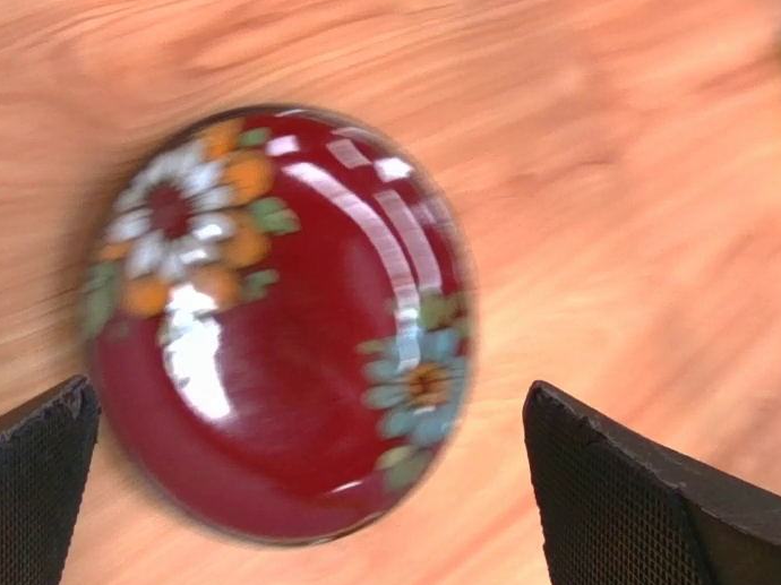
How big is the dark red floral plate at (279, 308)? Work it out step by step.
Physical size ≈ 15.7 cm
Opposite edges: (271, 106), (282, 542)
Apparent size = √((282 − 271)² + (542 − 106)²) = 436 px
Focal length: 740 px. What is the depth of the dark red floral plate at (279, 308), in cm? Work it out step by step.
Depth = focal length × physical size ÷ apparent size = 740 × 15.7 ÷ 436 = 26.6 cm
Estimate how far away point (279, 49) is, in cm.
29.1
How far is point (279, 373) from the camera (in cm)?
26.9
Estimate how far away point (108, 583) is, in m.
0.247
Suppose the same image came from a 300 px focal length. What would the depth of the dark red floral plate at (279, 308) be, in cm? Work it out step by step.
Depth = focal length × physical size ÷ apparent size = 300 × 15.7 ÷ 436 = 10.8 cm
